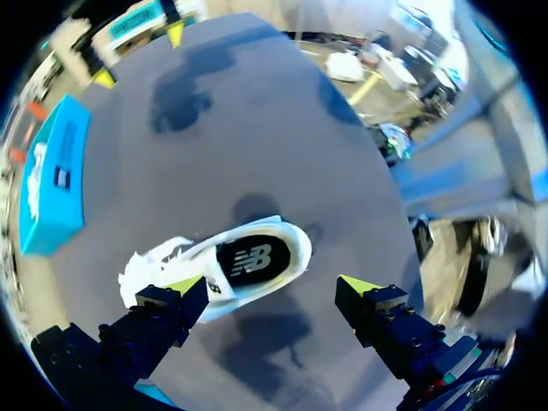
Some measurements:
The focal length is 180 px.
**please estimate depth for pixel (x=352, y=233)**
0.273 m

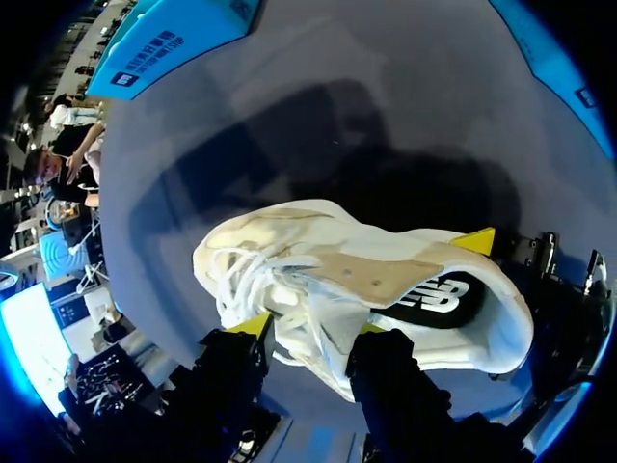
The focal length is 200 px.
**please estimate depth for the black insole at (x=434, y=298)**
0.136 m

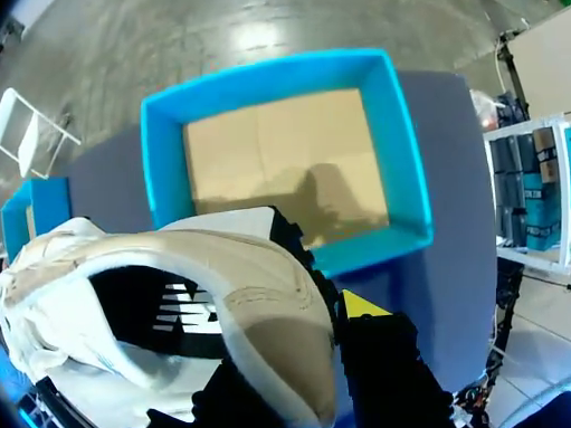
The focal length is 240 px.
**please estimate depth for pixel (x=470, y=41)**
1.096 m

